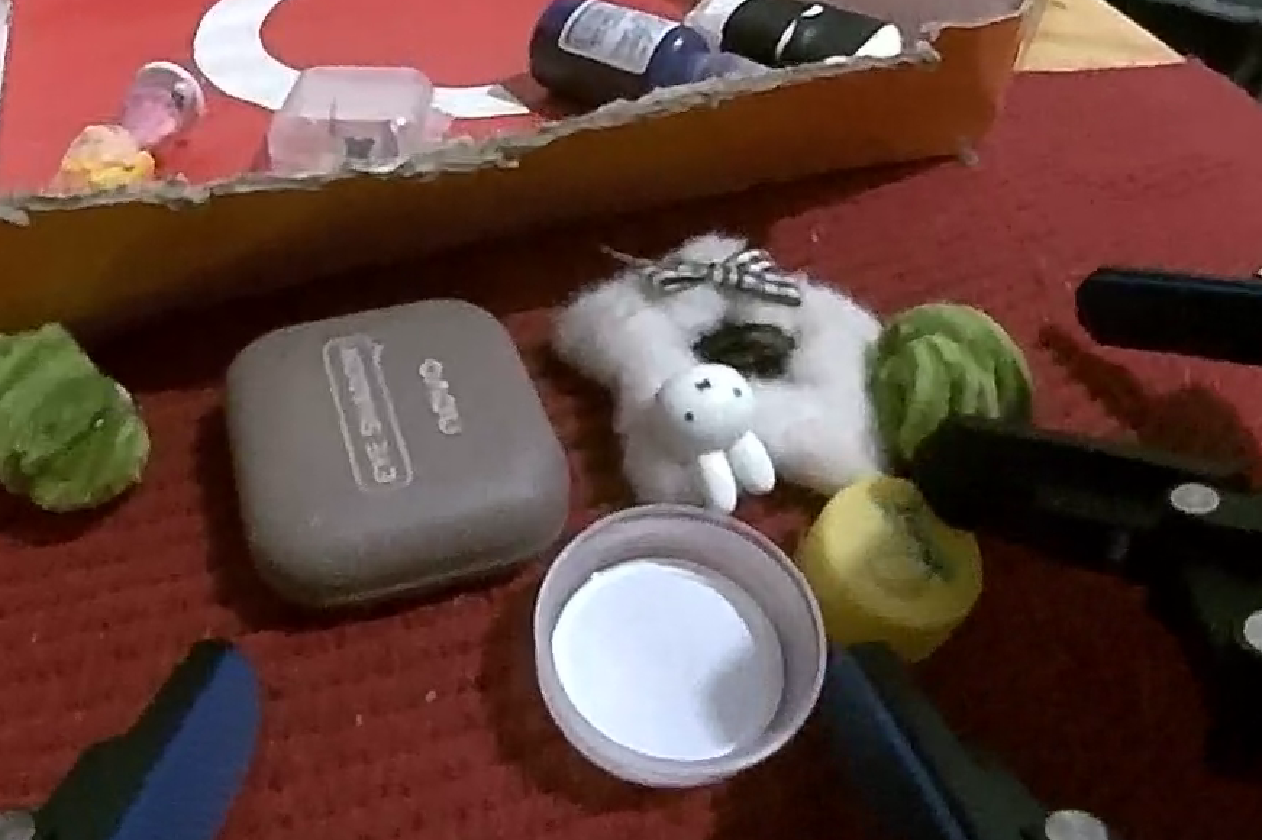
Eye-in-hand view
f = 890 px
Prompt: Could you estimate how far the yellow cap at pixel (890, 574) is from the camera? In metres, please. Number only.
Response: 0.126

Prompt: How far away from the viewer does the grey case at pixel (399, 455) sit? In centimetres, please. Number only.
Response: 12.5

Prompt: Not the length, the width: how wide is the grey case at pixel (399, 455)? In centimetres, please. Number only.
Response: 4.6

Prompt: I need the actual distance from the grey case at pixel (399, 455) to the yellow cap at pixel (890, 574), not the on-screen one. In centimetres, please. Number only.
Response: 7.5

